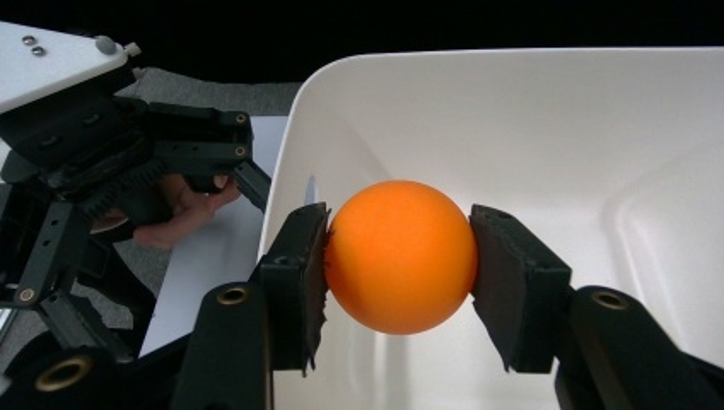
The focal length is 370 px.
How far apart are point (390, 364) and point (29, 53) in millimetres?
248

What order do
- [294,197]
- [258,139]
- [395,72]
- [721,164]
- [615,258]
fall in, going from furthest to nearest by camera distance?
[258,139], [615,258], [721,164], [395,72], [294,197]

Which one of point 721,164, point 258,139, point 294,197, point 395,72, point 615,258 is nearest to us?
point 294,197

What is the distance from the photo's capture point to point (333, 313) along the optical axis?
0.243m

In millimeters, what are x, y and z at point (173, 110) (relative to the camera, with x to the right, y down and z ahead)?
(-101, -52, 199)

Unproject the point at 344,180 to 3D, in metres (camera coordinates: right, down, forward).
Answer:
(-0.011, -0.017, 0.248)

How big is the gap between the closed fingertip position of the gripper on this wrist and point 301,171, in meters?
0.088

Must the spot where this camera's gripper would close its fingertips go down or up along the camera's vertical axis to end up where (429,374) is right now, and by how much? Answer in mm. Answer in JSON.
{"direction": "down", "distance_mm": 104}

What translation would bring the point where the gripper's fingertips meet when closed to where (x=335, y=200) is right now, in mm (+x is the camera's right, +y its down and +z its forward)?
(-25, -12, 128)

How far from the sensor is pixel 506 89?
21.0 centimetres

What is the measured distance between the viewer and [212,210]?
0.249 metres

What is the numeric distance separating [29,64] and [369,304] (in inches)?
6.36

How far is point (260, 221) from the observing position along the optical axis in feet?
1.033

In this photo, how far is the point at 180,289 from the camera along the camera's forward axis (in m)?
0.291

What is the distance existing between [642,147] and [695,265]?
3.34 inches

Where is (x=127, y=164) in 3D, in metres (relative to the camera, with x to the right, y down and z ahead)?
(-0.120, -0.021, 0.189)

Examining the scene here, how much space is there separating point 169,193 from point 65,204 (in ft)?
0.238

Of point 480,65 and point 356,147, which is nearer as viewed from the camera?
point 480,65

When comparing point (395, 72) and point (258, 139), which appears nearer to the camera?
point (395, 72)

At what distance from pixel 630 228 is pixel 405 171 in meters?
0.180

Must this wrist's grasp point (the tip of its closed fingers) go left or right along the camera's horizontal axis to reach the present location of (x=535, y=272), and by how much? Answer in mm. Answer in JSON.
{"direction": "right", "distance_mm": 23}

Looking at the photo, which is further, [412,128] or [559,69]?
[412,128]

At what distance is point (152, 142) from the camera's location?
19.5 centimetres

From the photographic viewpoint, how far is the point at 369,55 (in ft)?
0.623

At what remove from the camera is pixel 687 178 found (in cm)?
24.7

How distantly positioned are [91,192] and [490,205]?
10.56 inches

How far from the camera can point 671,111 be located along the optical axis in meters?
0.218
